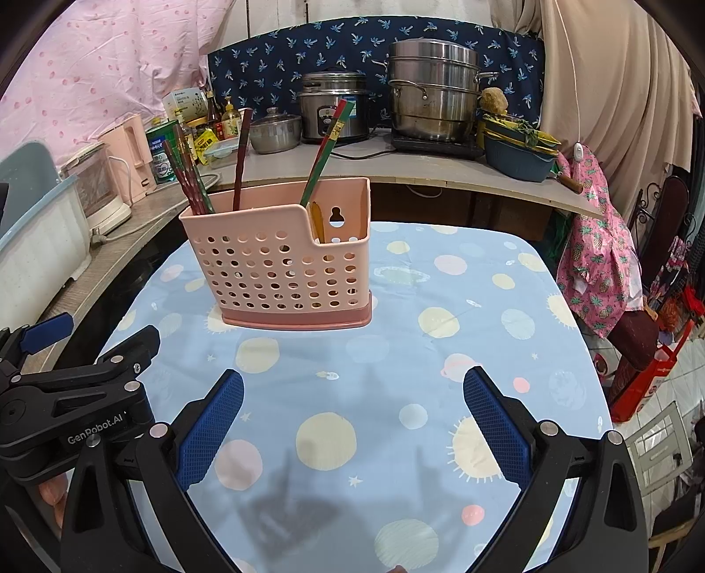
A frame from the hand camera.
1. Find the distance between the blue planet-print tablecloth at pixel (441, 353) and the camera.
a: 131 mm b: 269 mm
b
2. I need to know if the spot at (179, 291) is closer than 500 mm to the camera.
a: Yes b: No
a
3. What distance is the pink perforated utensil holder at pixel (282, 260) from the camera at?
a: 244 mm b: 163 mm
a
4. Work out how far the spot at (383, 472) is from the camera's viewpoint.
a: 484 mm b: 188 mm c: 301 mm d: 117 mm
b
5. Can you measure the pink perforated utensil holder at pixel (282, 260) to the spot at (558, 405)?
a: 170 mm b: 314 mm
b
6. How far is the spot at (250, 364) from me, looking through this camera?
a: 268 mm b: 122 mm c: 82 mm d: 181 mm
a
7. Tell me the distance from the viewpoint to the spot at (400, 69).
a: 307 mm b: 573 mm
b
